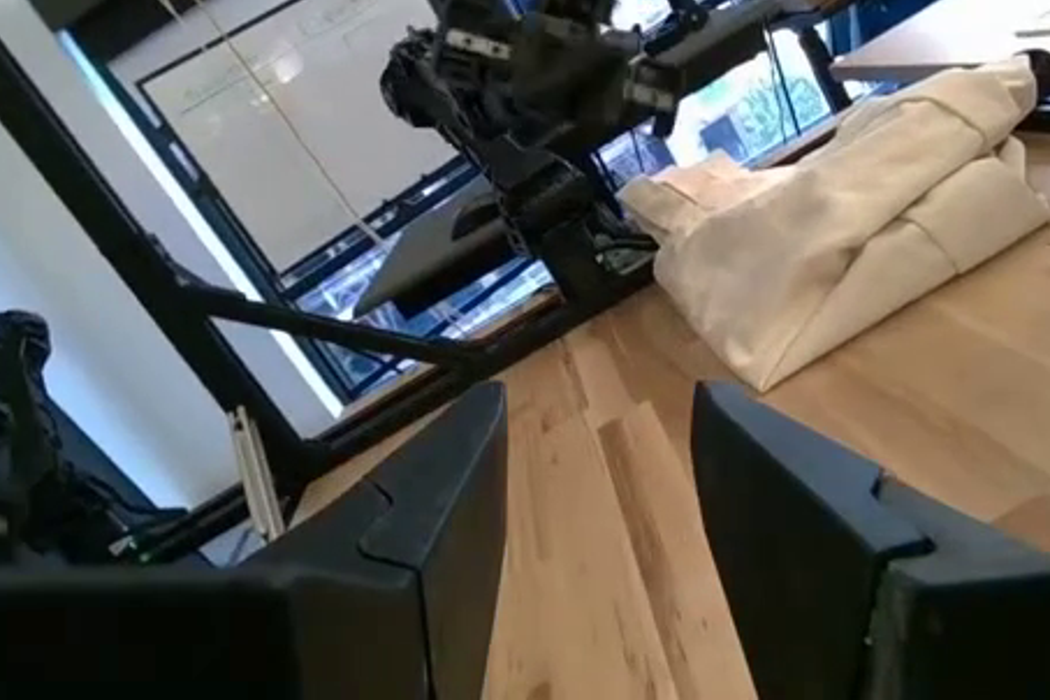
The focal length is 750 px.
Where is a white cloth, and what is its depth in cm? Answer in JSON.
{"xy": [812, 244], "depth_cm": 48.9}
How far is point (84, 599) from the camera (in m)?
0.03
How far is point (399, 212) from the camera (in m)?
3.15
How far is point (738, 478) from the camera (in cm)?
8.6
